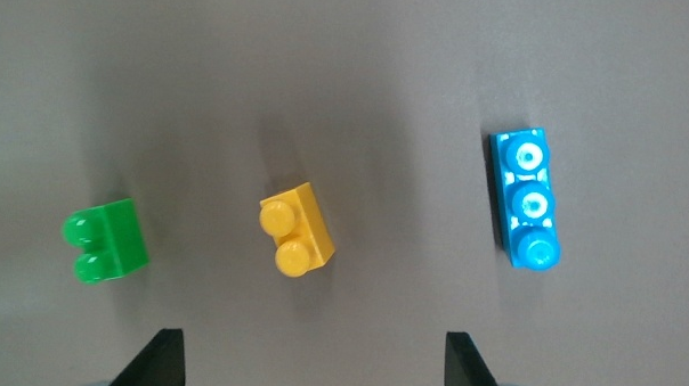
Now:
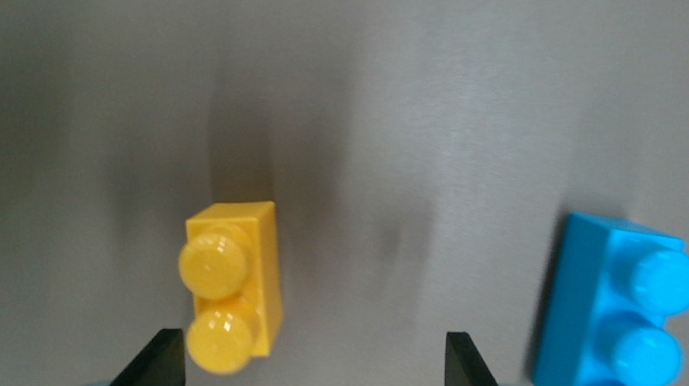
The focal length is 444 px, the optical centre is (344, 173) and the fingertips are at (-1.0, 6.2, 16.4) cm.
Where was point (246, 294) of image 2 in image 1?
[301, 231]
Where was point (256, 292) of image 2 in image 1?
[306, 229]
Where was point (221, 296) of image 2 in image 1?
[285, 233]
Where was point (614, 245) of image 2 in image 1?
[499, 143]
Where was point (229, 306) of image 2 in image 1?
[293, 239]
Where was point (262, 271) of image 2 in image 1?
[307, 218]
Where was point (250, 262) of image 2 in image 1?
[298, 213]
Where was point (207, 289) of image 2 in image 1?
[276, 231]
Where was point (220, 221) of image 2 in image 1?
[277, 196]
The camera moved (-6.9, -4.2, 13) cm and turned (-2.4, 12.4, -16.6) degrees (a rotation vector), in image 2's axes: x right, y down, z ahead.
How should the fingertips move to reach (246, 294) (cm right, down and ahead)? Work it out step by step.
Match in image 1: (301, 231)
Lens distortion: small
Corrected for the turn = (301, 231) rotated by (2.4, -12.4, 16.6) degrees = (189, 185)
Disparity in y = 185 − 294 = -109 px
Pixels from centre = 185 − 173 = 12 px
Depth = (focal length × move down − pixels from centre × move ahead) ÷ disparity = (444 × (-4.2) − 12 × 13) ÷ (-109) = (-1864.8 − 156) ÷ (-109) = -2020.8 ÷ (-109) = 18.5 cm
Right of the camera = (x − centre x) × depth ÷ focal length = (246 − 344) × 18.5 ÷ 444 = -4.1 cm
Down from the camera = (y − centre y) × depth ÷ focal length = (294 − 173) × 18.5 ÷ 444 = 5.0 cm
From the fingertips = (right, down, depth) − fingertips = (-4.1, 5.0, 18.5) − (-1.0, 6.2, 16.4) = (-3.1, -1.2, 2.1) cm
Between the fingers? no
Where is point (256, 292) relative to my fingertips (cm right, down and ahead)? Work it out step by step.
Match in image 1: (306, 229)
Lens distortion: small
Corrected for the turn = (306, 229) rotated by (2.4, -12.4, 16.6) degrees = (195, 185)
Disparity in y = 185 − 292 = -107 px
Pixels from centre = 185 − 173 = 12 px
Depth = (focal length × move down − pixels from centre × move ahead) ÷ disparity = (444 × (-4.2) − 12 × 13) ÷ (-107) = (-1864.8 − 156) ÷ (-107) = -2020.8 ÷ (-107) = 18.9 cm
Right of the camera = (x − centre x) × depth ÷ focal length = (256 − 344) × 18.9 ÷ 444 = -3.7 cm
Down from the camera = (y − centre y) × depth ÷ focal length = (292 − 173) × 18.9 ÷ 444 = 5.1 cm
From the fingertips = (right, down, depth) − fingertips = (-3.7, 5.1, 18.9) − (-1.0, 6.2, 16.4) = (-2.7, -1.1, 2.5) cm
Between the fingers? no
